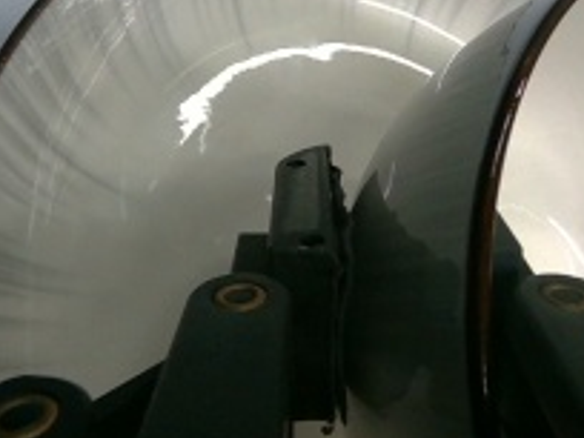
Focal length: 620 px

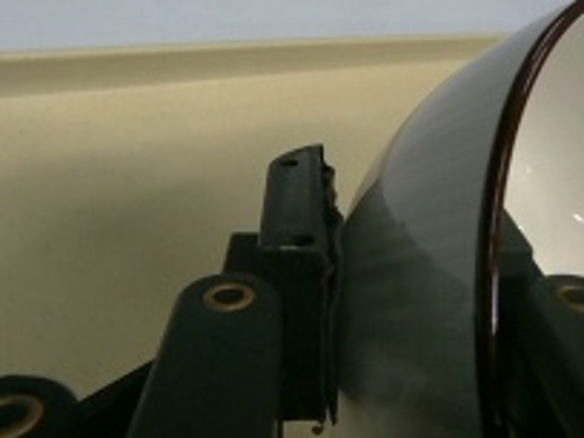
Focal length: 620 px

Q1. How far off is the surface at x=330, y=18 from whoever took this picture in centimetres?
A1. 26.9 centimeters

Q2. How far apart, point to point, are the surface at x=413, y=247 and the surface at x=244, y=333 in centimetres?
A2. 2.9 centimeters

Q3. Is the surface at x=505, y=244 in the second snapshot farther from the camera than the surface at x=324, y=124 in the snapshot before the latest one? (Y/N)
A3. N

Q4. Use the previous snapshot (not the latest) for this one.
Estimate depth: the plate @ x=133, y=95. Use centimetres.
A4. 11.9 centimeters

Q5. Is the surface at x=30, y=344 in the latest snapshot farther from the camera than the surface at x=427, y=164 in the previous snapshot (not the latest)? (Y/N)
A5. Y

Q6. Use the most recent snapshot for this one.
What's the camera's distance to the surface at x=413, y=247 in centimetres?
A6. 8.5 centimeters

